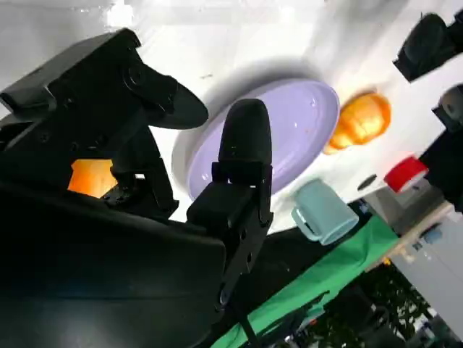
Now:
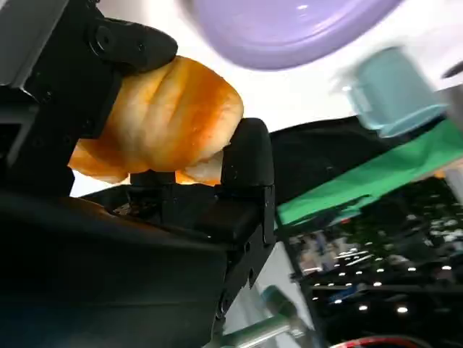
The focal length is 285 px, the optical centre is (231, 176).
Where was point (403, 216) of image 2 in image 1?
[367, 308]
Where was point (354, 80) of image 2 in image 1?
[293, 203]
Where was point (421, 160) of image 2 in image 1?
[364, 252]
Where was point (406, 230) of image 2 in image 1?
[373, 323]
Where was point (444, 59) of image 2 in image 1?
[352, 180]
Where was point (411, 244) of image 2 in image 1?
[382, 337]
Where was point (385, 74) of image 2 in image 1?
[313, 199]
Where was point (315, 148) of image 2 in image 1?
[273, 253]
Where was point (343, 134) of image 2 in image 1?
[294, 238]
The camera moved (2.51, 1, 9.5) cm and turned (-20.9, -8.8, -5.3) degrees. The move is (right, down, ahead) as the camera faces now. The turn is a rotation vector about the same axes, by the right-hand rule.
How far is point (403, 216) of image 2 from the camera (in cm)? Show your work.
In image 1: (367, 308)
Lens distortion: small
With the camera's turn undone = (367, 308) rotated by (20.9, 8.8, 5.3) degrees = (399, 215)
Parallax in x = 399 - 403 = -4 px, too small to triangulate
Estimated depth: about 197.0 cm
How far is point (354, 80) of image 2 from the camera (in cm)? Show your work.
In image 1: (293, 203)
Lens distortion: small
With the camera's turn undone = (293, 203) rotated by (20.9, 8.8, 5.3) degrees = (346, 104)
Parallax in y = 104 - 80 = 24 px
Pixels from centre = 104 - 176 = -72 px
Depth = (focal length * move down - pixels from centre * move ahead) / parallax = (285 * 1 - (-72) * 9.5) / 24 = (285 - (-684)) / 24 = 969 / 24 = 40.4 cm
